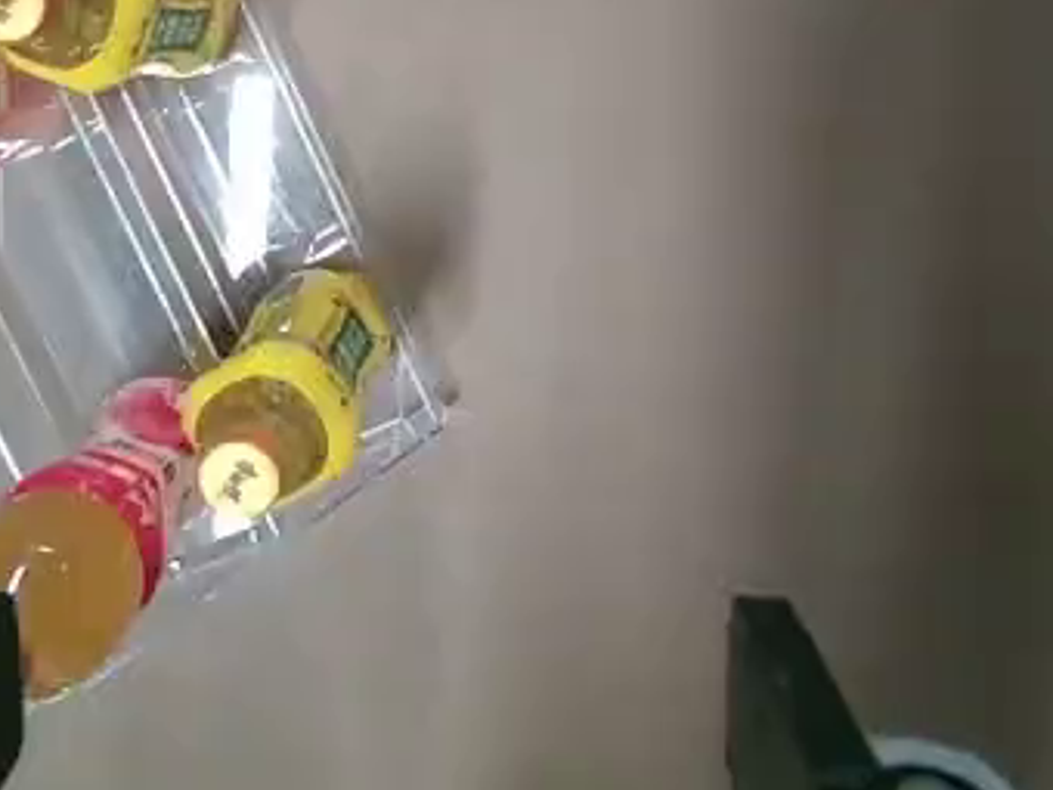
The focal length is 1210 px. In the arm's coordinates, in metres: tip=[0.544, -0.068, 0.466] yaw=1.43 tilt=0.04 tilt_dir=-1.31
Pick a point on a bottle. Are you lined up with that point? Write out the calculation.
Bottle: pixel (270, 416)
Spot straight below the gripper: (477, 195)
Gap right in the image: about -0.071 m
Gap up in the image: about -0.060 m
Image right, in the arm's axes = (cos(yaw), sin(yaw)) = (cos(1.43), sin(1.43)) = (0.140, 0.990)
Image up, in the arm's axes = (-sin(yaw), cos(yaw)) = (-0.990, 0.140)
Move = gap right * image right + gap up * image up = -0.071 * (0.140, 0.990) + (-0.060) * (-0.990, 0.140) = (0.049, -0.079) m
New position = tip + move = (0.544, -0.068) + (0.049, -0.079) = (0.593, -0.147) m
Length of the move = sqrt(0.049^2 + (-0.079)^2) = 0.093 m
Lined up (within 0.02 m)? 0.093 >= 0.02, so no
